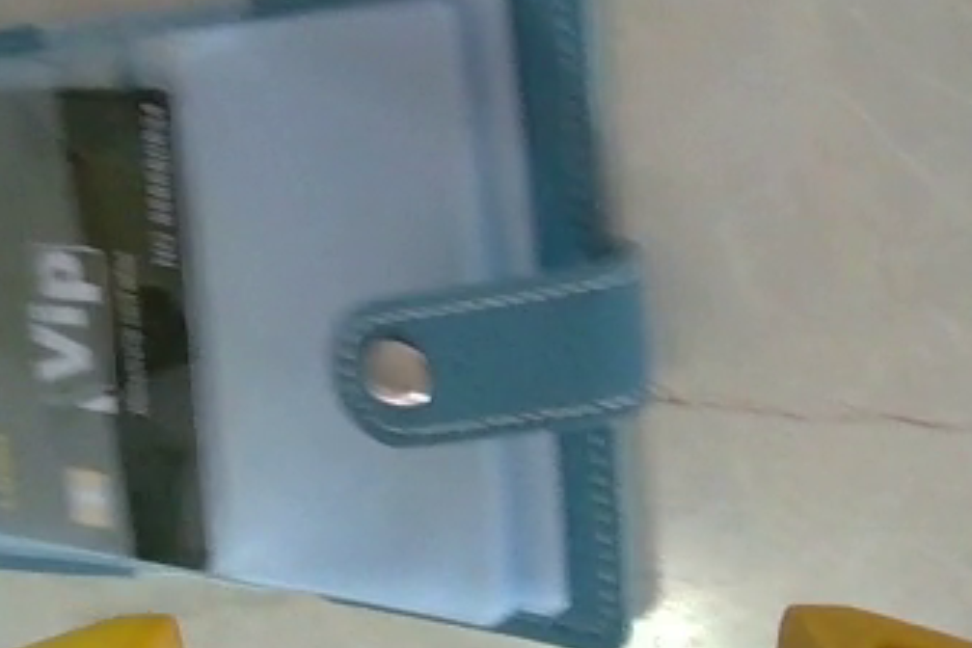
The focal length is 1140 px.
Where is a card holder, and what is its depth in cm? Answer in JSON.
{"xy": [403, 293], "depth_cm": 17.2}
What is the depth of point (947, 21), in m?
0.140
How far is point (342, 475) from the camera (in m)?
0.182
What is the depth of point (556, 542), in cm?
16.9
